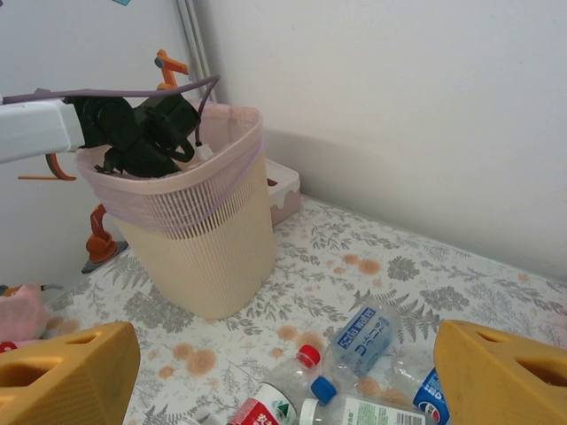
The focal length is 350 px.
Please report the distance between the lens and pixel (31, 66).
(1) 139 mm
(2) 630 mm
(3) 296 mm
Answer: 2
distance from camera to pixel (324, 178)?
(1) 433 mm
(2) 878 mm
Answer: 2
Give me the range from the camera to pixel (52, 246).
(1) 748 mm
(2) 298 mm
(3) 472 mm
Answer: 1
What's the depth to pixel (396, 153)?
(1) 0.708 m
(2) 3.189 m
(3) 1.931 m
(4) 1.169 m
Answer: 1
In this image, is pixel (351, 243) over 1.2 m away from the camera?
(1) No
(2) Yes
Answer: 1
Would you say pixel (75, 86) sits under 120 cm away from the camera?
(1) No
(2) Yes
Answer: 2
